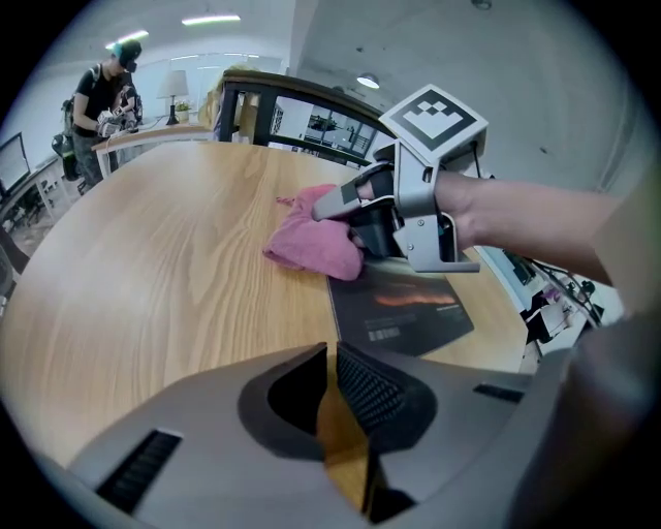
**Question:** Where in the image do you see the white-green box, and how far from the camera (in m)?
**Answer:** no white-green box in view

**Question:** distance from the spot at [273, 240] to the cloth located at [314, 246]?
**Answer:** 0.039 m

